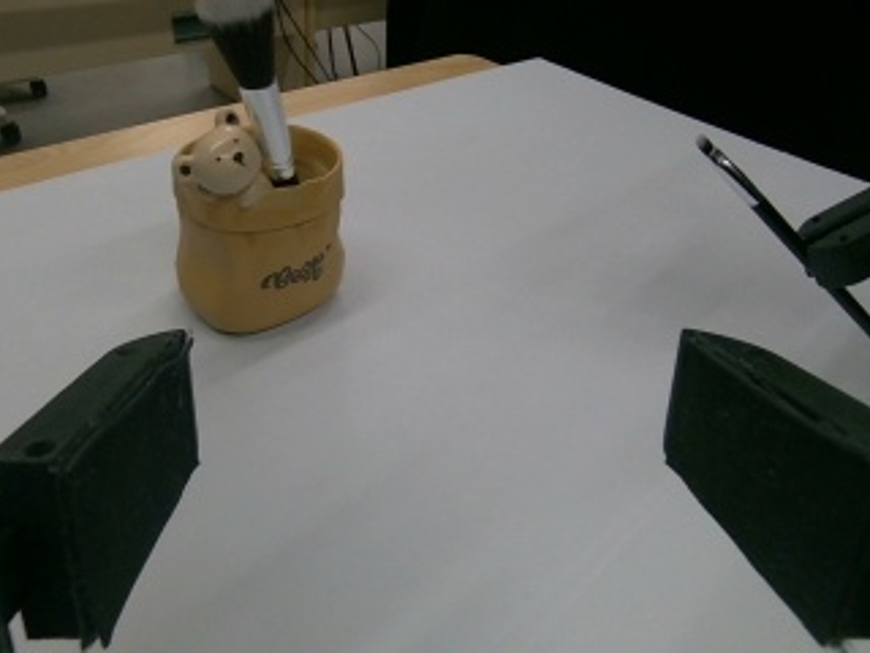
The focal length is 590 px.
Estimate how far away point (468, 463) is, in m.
0.245
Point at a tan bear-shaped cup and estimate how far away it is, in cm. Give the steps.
Location: (259, 262)
Endpoints: (180, 221), (338, 221)
Span in pixels = 338 - 180 = 158 px
Real span ≈ 7.2 cm
Distance from the camera = focal length * real span / span in pixels = 590 * 7.2 / 158 = 26.9 cm
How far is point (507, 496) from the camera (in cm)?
23.5
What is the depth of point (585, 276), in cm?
35.1
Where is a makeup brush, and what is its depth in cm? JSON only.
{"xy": [240, 31], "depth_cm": 19.2}
